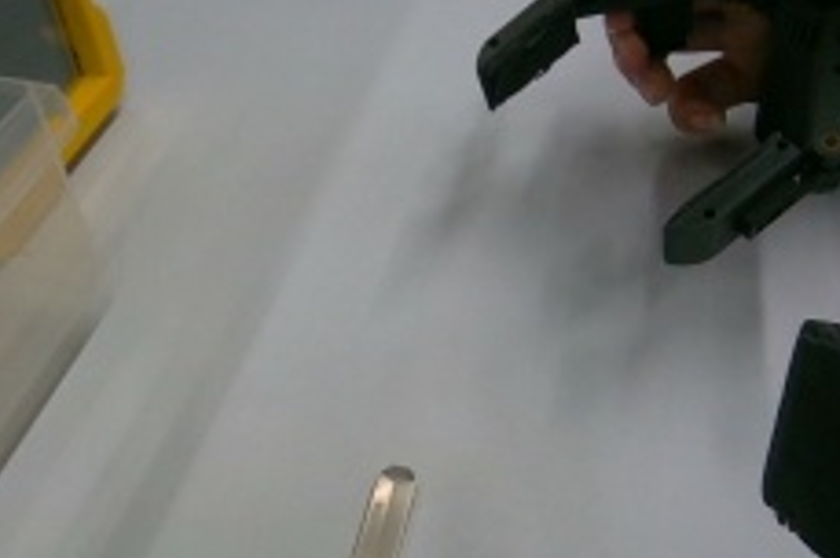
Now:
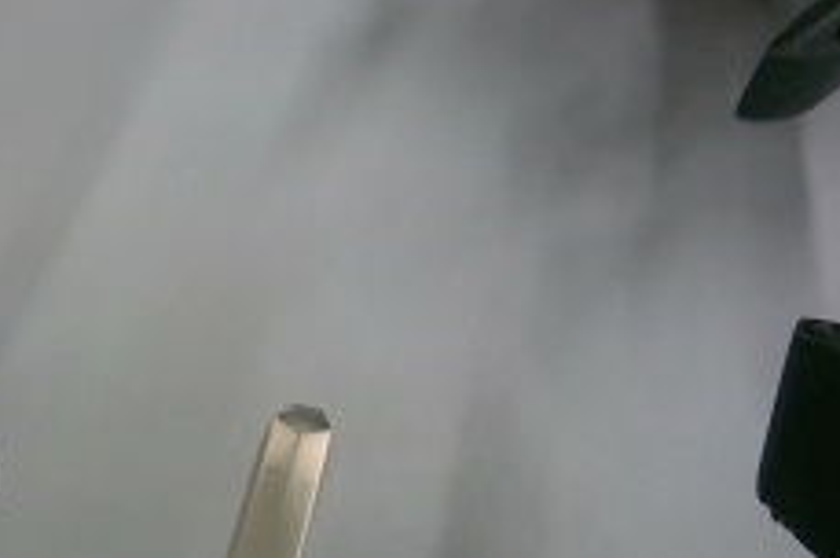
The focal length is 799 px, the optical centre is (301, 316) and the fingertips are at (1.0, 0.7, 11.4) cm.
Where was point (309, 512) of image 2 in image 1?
[402, 529]
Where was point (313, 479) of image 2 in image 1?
[405, 510]
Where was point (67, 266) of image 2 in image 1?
[242, 384]
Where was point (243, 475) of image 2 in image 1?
[360, 508]
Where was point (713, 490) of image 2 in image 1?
[706, 525]
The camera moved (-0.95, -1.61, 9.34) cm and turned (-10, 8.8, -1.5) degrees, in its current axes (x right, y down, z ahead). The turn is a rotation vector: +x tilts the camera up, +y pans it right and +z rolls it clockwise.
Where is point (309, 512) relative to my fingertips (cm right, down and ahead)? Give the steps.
In image 1: (402, 529)
Lens distortion: small
With the camera's turn undone = (402, 529) rotated by (10, -8.8, 1.5) degrees = (274, 385)
Parallax in y = 385 − 512 = -127 px
Pixels from centre = 385 − 316 = 69 px
Depth = (focal length × move down − pixels from centre × move ahead) / parallax = (799 × (-1.61) − 69 × 9.34) / (-127) = (-1286.39 − 644.46) / (-127) = -1930.85 / (-127) = 15.2 cm
Right of the camera = (x − centre x) × depth / focal length = (309 − 301) × 15.2 / 799 = 0.2 cm
Down from the camera = (y − centre y) × depth / focal length = (512 − 316) × 15.2 / 799 = 3.7 cm
From the fingertips = (right, down, depth) − fingertips = (0.2, 3.7, 15.2) − (1.0, 0.7, 11.4) = (-0.8, 3.0, 3.8) cm
Would closing now pinch that exact spot? no
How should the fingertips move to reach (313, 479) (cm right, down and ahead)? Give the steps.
In image 1: (405, 510)
Lens distortion: small
With the camera's turn undone = (405, 510) rotated by (10, -8.8, 1.5) degrees = (277, 367)
Parallax in y = 367 − 479 = -112 px
Pixels from centre = 367 − 316 = 51 px
Depth = (focal length × move down − pixels from centre × move ahead) / parallax = (799 × (-1.61) − 51 × 9.34) / (-112) = (-1286.39 − 476.34) / (-112) = -1762.73 / (-112) = 15.7 cm
Right of the camera = (x − centre x) × depth / focal length = (313 − 301) × 15.7 / 799 = 0.2 cm
Down from the camera = (y − centre y) × depth / focal length = (479 − 316) × 15.7 / 799 = 3.2 cm
From the fingertips = (right, down, depth) − fingertips = (0.2, 3.2, 15.7) − (1.0, 0.7, 11.4) = (-0.8, 2.5, 4.3) cm
Would closing now pinch that exact spot? no
